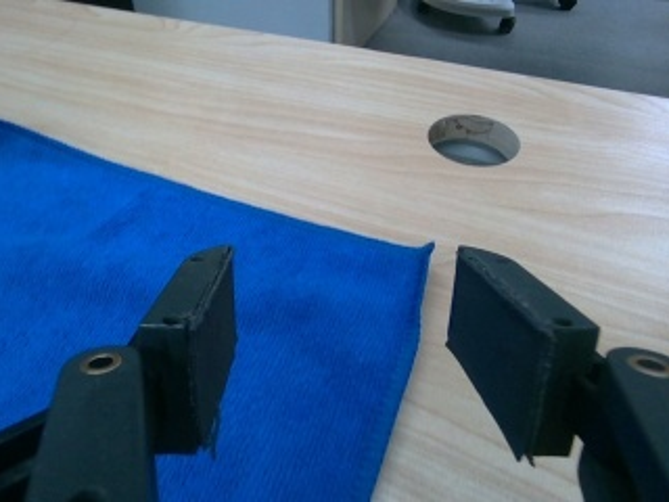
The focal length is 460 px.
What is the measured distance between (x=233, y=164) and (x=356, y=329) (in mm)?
123

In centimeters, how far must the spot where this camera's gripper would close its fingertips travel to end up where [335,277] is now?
7.8

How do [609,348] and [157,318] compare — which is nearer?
[157,318]

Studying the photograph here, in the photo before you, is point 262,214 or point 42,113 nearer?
point 262,214

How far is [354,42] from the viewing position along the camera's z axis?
4.955ft

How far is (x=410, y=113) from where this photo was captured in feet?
0.908

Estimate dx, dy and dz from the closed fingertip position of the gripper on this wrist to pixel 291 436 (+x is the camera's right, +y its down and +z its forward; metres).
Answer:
(-0.015, 0.054, 0.034)

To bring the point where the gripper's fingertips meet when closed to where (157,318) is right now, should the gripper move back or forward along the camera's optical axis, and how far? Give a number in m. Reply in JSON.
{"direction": "back", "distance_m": 0.044}

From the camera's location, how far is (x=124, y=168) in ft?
0.775

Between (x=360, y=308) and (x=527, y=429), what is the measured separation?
0.107m

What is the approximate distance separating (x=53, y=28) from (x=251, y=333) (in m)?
0.359

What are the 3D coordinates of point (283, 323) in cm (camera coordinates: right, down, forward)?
(-2.0, 2.8, 17.5)

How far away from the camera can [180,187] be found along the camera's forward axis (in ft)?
0.749

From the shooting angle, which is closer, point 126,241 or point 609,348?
point 609,348

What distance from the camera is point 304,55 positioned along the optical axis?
1.075 feet

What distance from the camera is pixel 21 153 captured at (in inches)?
9.52

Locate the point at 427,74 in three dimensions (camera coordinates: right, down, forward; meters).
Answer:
(0.062, -0.119, 0.310)

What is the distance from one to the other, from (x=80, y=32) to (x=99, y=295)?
0.292 meters

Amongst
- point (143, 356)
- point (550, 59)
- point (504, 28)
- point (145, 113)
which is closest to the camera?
point (143, 356)

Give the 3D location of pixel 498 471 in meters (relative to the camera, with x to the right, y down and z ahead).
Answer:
(0.051, 0.068, 0.144)

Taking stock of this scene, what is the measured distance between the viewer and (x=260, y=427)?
0.148 metres

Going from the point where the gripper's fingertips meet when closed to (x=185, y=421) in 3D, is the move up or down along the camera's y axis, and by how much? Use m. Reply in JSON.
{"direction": "down", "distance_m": 0.021}

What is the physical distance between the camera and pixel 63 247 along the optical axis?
200 millimetres

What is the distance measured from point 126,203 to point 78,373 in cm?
17.8

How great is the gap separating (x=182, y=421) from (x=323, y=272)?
12.5cm

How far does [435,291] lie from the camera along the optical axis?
0.190 metres

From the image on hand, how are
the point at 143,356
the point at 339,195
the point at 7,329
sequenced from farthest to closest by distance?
the point at 339,195, the point at 7,329, the point at 143,356
